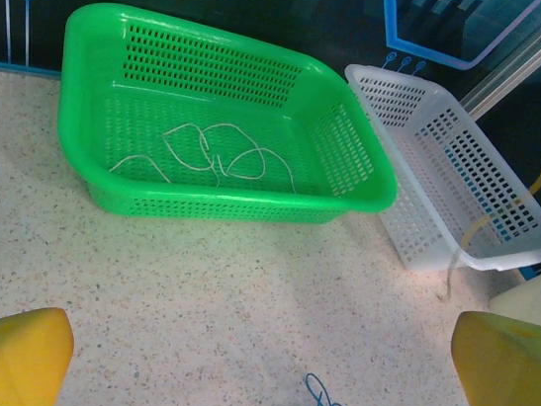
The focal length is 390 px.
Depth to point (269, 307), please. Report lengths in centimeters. 40.9 centimeters from the camera.
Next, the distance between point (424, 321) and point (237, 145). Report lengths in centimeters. It's about 33.2 centimeters.
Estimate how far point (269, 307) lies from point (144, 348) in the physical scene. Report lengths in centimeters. 13.4 centimeters or so.
